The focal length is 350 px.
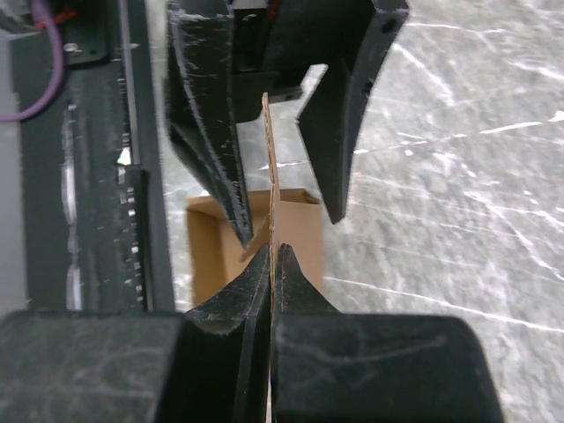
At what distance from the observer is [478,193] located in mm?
342

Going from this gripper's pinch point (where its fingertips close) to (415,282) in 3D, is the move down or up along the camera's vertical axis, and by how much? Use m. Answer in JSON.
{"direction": "down", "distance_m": 0.051}

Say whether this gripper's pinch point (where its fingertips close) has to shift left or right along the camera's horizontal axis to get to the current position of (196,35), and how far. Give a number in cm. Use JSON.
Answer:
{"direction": "left", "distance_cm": 2.8}

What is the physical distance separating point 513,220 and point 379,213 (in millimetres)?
130

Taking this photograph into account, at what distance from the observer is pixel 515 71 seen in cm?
35.9

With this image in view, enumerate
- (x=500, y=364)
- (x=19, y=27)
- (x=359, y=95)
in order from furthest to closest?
(x=19, y=27)
(x=500, y=364)
(x=359, y=95)

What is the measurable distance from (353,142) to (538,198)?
255 millimetres

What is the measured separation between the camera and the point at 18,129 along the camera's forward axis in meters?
0.375

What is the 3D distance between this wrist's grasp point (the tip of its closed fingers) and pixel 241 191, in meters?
0.042

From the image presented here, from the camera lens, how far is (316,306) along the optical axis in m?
0.082

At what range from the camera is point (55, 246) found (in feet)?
1.155

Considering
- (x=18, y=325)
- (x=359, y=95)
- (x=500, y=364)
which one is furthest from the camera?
(x=500, y=364)

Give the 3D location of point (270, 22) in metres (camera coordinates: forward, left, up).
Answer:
(0.151, 0.008, 0.082)

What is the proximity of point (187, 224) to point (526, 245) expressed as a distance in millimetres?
321

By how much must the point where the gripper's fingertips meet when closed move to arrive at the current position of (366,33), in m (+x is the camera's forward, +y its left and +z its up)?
(0.006, -0.040, 0.098)

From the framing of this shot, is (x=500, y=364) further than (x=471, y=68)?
No

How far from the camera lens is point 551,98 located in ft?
1.158

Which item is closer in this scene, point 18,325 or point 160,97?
point 18,325

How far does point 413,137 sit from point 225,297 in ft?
1.042

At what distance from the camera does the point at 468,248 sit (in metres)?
0.334

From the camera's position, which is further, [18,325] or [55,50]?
[55,50]

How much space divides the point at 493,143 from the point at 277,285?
13.40 inches

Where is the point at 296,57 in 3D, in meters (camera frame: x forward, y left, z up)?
(0.176, -0.004, 0.077)

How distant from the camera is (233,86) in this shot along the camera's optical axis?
0.599ft

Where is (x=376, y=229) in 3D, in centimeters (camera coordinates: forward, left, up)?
(34.1, -8.7, -1.9)

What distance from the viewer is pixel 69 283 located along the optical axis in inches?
13.58

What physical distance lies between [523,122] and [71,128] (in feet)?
1.562
